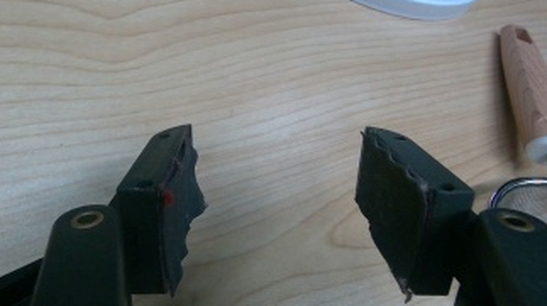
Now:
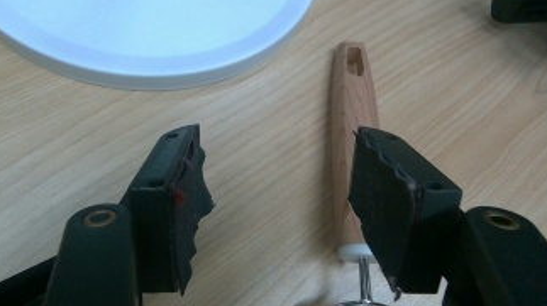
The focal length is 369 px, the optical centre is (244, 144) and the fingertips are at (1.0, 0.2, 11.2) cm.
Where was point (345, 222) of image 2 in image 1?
[536, 124]
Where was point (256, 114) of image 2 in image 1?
[441, 49]
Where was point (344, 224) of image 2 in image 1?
[535, 125]
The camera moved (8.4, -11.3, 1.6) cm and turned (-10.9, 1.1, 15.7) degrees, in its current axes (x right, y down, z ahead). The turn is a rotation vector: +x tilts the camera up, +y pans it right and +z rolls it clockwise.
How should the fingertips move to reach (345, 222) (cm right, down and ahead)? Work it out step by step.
In image 1: (536, 124)
Lens distortion: small
With the camera's turn undone = (536, 124) rotated by (10.9, -1.1, -15.7) degrees = (512, -28)
Disparity in y = -28 - 222 = -250 px
Pixels from centre = -28 - 144 = -172 px
Depth = (focal length * move down - pixels from centre * move ahead) / disparity = (369 * (-11.3) - (-172) * 1.6) / (-250) = (-4169.7 - (-275.2)) / (-250) = -3894.5 / (-250) = 15.6 cm
Right of the camera = (x - centre x) * depth / focal length = (345 - 244) * 15.6 / 369 = 4.3 cm
Down from the camera = (y - centre y) * depth / focal length = (222 - 144) * 15.6 / 369 = 3.3 cm
Offset = (right, down, depth) - fingertips = (4.3, 3.3, 15.6) - (1.0, 0.2, 11.2) = (3.3, 3.1, 4.4) cm
Would closing now pinch that exact spot? no
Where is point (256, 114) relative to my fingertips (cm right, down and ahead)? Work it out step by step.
In image 1: (441, 49)
Lens distortion: small
With the camera's turn undone = (441, 49) rotated by (10.9, -1.1, -15.7) degrees = (403, -83)
Disparity in y = -83 - 114 = -197 px
Pixels from centre = -83 - 144 = -227 px
Depth = (focal length * move down - pixels from centre * move ahead) / disparity = (369 * (-11.3) - (-227) * 1.6) / (-197) = (-4169.7 - (-363.2)) / (-197) = -3806.5 / (-197) = 19.3 cm
Right of the camera = (x - centre x) * depth / focal length = (256 - 244) * 19.3 / 369 = 0.6 cm
Down from the camera = (y - centre y) * depth / focal length = (114 - 144) * 19.3 / 369 = -1.6 cm
Offset = (right, down, depth) - fingertips = (0.6, -1.6, 19.3) - (1.0, 0.2, 11.2) = (-0.4, -1.8, 8.1) cm
Would closing now pinch that exact spot? no
